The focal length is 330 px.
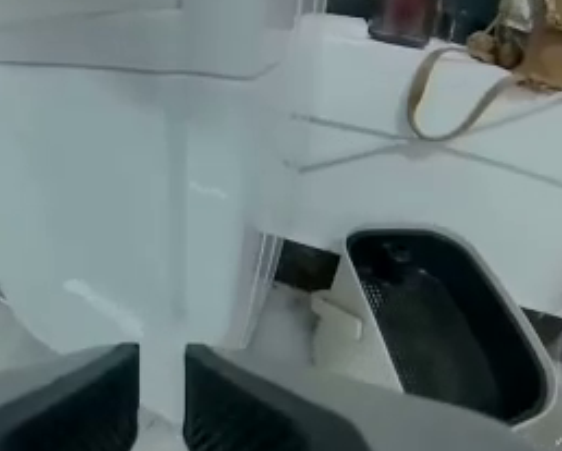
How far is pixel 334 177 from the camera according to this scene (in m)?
0.445

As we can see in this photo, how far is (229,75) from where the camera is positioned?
107 mm

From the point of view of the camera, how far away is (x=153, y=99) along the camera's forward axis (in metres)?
0.117

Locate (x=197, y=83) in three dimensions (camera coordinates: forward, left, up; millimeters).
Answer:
(110, 28, 52)

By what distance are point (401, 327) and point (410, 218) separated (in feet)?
0.454

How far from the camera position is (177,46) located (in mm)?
100

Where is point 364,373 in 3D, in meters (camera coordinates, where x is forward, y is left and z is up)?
(0.311, -0.081, -0.135)

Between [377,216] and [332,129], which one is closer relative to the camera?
[332,129]

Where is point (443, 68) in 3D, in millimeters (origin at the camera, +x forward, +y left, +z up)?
(345, -187, 161)

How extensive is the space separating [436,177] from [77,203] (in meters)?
0.402

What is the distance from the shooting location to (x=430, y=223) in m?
0.451

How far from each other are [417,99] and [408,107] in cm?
1.4

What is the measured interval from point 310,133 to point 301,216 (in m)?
0.125

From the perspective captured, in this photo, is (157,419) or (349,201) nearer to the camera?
(157,419)

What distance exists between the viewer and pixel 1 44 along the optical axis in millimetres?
105

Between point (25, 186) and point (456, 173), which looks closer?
point (25, 186)

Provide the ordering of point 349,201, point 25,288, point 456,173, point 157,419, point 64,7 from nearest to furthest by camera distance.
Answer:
point 64,7, point 25,288, point 157,419, point 456,173, point 349,201

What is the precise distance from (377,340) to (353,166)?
0.222m

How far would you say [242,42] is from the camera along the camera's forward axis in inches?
3.91

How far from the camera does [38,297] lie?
0.913 feet

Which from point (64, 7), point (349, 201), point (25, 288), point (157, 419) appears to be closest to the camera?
point (64, 7)

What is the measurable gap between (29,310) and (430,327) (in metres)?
0.481

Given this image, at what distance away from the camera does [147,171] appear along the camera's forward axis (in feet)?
0.466
